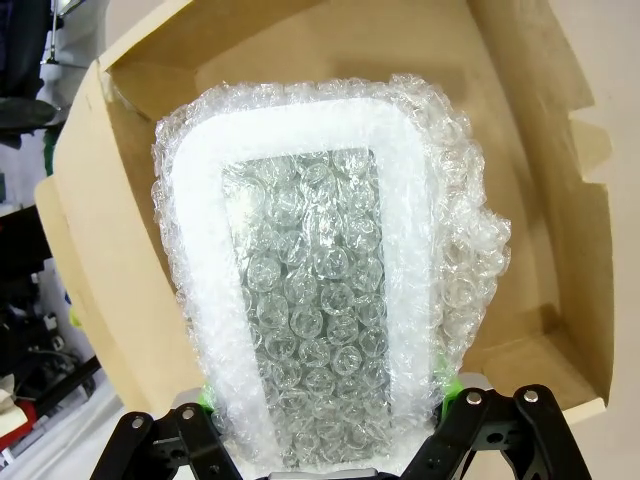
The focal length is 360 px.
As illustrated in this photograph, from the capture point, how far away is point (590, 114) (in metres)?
0.10

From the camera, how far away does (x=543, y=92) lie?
0.12 metres

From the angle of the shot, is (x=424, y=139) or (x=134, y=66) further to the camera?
(x=134, y=66)

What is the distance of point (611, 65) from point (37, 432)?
217.1 cm

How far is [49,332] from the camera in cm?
176.3

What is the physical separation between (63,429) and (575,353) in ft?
5.69

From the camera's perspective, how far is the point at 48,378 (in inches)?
69.56

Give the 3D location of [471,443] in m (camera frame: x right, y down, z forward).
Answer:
(0.040, 0.053, 0.082)

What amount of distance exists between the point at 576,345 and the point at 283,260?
180 mm

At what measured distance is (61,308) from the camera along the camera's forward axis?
1723 mm

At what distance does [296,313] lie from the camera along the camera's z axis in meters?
0.10

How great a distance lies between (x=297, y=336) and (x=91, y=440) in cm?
153.8

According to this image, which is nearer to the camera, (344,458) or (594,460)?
(344,458)

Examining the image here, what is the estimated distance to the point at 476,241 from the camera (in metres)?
0.10

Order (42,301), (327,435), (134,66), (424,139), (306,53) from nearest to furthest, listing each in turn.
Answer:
(424,139), (327,435), (134,66), (306,53), (42,301)

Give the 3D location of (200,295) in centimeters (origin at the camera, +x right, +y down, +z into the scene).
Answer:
(-3.3, 1.3, 9.4)

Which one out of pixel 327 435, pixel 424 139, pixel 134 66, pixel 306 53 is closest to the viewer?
pixel 424 139

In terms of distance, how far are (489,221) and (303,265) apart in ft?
0.19

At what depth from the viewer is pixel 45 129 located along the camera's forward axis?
4.350 ft

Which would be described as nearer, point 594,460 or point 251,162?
point 251,162

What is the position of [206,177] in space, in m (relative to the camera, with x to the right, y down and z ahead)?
(-0.029, -0.017, 0.087)

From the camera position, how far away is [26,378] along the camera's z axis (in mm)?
1538

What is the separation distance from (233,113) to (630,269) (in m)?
0.15
